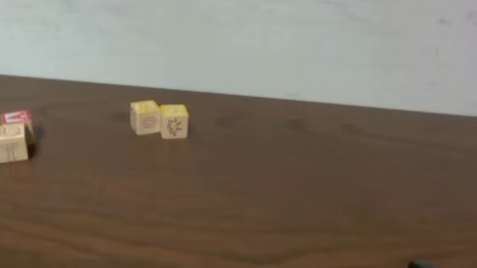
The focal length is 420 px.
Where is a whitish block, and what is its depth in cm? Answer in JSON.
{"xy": [8, 134], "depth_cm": 41.6}
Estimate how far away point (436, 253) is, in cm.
34.6
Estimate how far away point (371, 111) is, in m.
0.582
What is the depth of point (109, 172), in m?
0.421
